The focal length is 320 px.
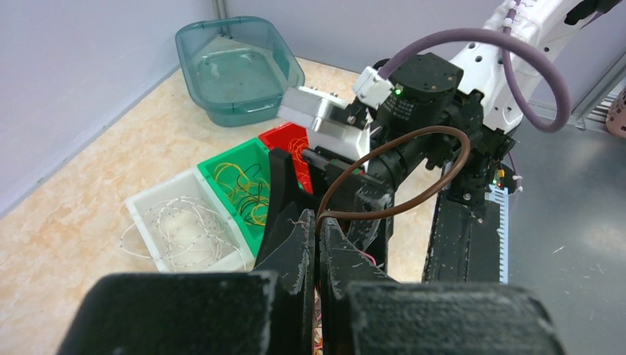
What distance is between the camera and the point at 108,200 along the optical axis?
0.579 metres

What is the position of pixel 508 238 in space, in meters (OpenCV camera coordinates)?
(0.347, 0.111, 0.576)

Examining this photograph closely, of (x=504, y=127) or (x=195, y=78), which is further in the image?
(x=195, y=78)

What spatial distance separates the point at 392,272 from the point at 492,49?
35.6 cm

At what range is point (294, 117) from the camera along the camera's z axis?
0.222m

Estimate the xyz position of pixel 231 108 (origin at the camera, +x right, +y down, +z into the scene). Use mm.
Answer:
(-172, -137, 630)

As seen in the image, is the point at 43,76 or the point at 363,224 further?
the point at 43,76

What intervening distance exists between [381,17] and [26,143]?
814mm

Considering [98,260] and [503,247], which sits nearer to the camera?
[98,260]

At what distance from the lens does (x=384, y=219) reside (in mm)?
237

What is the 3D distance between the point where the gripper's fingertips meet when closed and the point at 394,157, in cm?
15.9

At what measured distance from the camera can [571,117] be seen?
2.618 feet

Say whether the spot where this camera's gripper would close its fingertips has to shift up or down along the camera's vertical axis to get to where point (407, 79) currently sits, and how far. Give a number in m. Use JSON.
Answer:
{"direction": "up", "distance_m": 0.096}

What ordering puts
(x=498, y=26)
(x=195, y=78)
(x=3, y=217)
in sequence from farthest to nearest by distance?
1. (x=195, y=78)
2. (x=3, y=217)
3. (x=498, y=26)

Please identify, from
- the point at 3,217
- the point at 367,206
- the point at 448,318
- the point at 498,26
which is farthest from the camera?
the point at 3,217

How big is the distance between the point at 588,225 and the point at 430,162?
0.482 metres

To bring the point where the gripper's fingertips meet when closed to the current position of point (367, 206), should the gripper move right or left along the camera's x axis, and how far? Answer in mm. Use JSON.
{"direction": "right", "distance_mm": 34}

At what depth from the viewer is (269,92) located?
79.3 cm

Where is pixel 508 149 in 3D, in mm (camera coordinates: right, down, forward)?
(336, -50, 557)

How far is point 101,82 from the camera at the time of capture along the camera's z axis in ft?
2.220

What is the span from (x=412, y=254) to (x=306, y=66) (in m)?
0.578

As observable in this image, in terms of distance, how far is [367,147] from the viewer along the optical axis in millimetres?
254

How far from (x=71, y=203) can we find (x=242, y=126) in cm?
35.1

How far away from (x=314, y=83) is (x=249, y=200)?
402mm

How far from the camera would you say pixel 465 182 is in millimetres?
620

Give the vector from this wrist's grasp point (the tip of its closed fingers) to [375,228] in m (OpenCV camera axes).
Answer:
(0.042, 0.017, 0.083)

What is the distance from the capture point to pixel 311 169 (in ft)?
0.946
